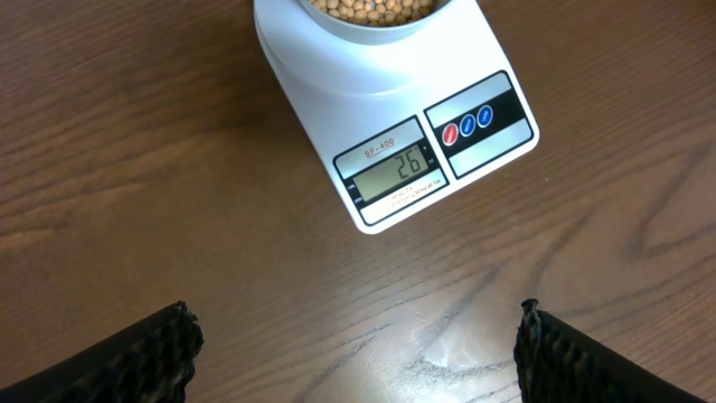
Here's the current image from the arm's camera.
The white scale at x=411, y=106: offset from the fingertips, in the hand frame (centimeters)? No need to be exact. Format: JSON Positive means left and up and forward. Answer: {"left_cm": -3, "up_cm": 2, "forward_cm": 19}
